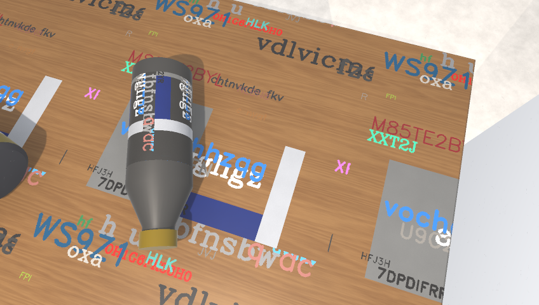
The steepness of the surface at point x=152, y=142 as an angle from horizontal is 3°.
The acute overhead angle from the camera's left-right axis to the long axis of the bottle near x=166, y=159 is 85°.
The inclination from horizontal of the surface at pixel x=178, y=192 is 61°.
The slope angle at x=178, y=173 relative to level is 50°.
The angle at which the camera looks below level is 70°.
